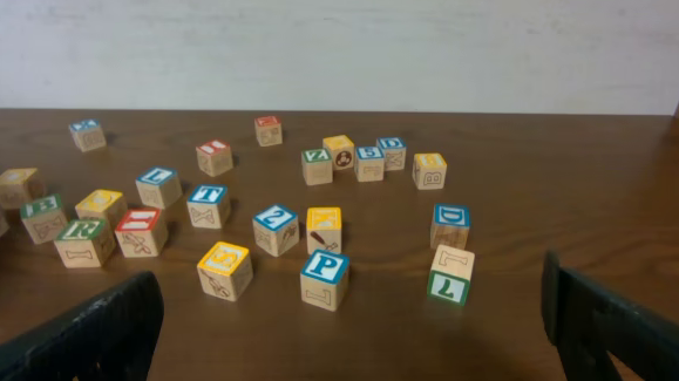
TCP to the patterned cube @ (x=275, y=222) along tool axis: 0.21 meters
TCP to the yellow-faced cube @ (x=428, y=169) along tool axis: 0.32 meters
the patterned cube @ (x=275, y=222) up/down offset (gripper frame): 0.11 meters down
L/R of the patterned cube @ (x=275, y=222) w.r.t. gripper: left
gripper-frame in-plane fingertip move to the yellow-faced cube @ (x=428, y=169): 0.09 meters to the right and 0.11 meters down
